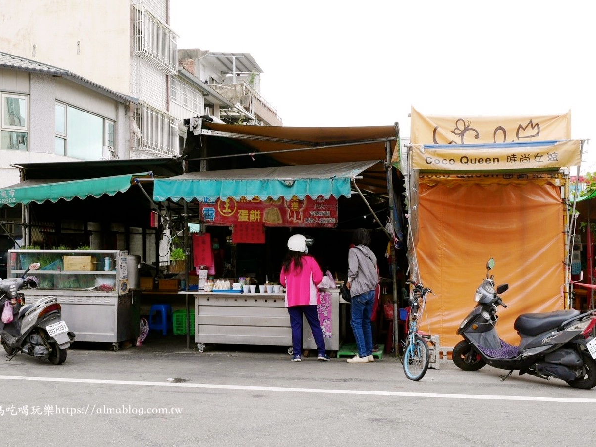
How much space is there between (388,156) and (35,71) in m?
14.4

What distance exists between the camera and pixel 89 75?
2303cm

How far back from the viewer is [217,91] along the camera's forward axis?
33.7 m

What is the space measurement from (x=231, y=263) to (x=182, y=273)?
4.83 ft

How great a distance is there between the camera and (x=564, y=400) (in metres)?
6.19

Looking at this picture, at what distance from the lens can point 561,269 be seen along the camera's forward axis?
28.7 ft

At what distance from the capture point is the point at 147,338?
10541 mm

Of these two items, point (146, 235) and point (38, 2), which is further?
point (38, 2)

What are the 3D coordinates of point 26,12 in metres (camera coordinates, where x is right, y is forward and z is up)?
(-10.39, 21.81, 8.09)

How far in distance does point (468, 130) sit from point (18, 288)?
6.91 meters

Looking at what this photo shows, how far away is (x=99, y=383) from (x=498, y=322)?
580 centimetres

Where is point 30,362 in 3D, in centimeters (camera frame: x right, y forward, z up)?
(-388, 828, -202)

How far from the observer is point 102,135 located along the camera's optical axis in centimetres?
2187

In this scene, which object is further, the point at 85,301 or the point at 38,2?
the point at 38,2

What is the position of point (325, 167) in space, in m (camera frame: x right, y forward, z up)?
(0.42, 8.87, 0.86)

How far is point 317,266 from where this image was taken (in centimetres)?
842

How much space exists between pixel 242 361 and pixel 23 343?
122 inches

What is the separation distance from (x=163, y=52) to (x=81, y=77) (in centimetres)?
686

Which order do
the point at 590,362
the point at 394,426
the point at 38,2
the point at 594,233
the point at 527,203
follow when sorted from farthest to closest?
the point at 38,2 > the point at 594,233 > the point at 527,203 > the point at 590,362 > the point at 394,426

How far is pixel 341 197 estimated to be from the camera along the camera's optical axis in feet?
41.7

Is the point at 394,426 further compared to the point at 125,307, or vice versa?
the point at 125,307

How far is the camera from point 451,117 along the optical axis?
8391 mm

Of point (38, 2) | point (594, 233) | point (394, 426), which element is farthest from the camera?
point (38, 2)
